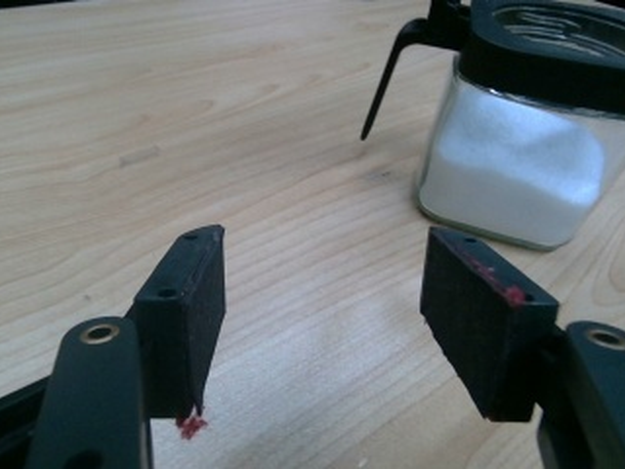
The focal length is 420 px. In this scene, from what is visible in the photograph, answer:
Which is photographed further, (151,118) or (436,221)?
(151,118)

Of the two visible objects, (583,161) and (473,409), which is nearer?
(473,409)

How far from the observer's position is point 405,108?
0.930 ft

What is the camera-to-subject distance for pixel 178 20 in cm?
36.8

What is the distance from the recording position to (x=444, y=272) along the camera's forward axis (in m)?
0.094

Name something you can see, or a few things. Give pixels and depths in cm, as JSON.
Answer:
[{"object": "jar", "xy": [534, 167], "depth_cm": 17.2}]

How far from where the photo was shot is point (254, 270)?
6.73 inches

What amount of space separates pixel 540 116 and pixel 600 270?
8.1 centimetres

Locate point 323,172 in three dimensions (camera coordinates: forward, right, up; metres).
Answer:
(0.224, 0.005, 0.032)

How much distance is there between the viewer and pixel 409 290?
172 millimetres

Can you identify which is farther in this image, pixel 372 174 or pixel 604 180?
pixel 372 174

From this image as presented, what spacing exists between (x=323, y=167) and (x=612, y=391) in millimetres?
182

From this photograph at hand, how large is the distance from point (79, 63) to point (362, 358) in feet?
0.940

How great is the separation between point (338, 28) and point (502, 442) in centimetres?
35.7

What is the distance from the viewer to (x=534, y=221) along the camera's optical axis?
0.188 metres

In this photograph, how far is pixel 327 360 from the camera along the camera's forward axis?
0.478 feet

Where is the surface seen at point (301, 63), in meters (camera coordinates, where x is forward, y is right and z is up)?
(0.321, -0.009, 0.130)

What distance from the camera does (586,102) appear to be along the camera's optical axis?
0.482 feet
